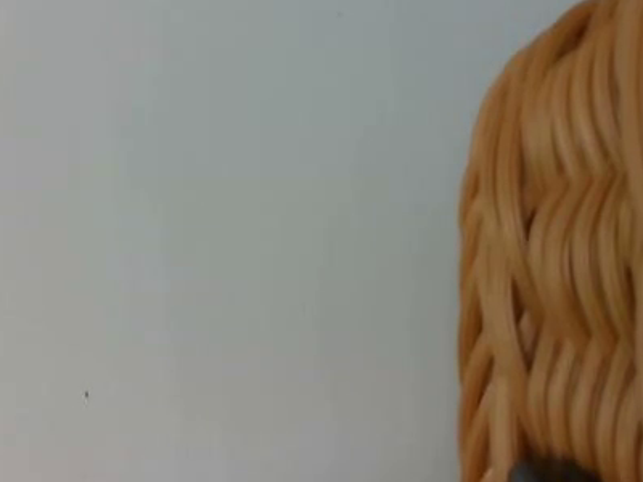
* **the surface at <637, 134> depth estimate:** 11.6cm
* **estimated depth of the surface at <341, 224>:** 23.9cm
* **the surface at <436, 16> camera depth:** 25.7cm
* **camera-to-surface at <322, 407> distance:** 23.3cm
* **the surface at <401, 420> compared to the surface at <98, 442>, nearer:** The surface at <98, 442>
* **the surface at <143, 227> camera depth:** 21.7cm
